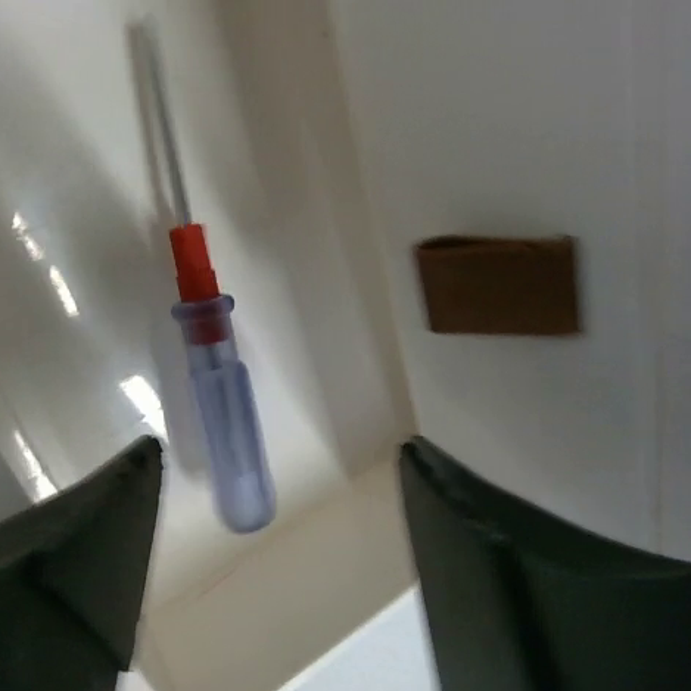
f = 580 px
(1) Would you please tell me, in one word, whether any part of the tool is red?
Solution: Yes
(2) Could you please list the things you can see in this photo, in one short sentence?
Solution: I can see a screwdriver in a white drawer-like container, a brown rectangular piece beside it, and two dark gripper fingers.
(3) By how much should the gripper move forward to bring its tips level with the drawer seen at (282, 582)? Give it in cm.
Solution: 2.0
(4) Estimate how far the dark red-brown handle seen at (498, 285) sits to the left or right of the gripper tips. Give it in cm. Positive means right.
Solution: 4.6
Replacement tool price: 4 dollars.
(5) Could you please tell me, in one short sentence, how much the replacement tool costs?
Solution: The replacement tool costs 4 dollars.
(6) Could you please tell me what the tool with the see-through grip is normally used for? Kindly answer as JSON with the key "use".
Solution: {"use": "turning screws to tighten or loosen them"}
